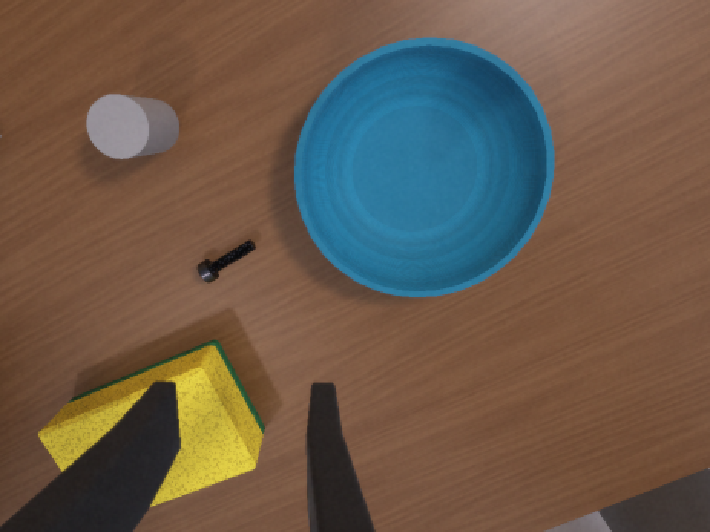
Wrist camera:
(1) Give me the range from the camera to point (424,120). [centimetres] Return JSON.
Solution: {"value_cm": 23.0}
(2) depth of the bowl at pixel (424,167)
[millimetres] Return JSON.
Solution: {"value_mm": 236}
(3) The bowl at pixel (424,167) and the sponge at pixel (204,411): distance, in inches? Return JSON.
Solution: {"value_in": 6.2}
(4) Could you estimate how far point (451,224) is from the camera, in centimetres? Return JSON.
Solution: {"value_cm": 24.3}
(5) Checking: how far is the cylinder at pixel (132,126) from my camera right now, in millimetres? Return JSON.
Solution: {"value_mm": 193}
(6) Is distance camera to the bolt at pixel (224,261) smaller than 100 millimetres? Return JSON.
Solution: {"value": false}
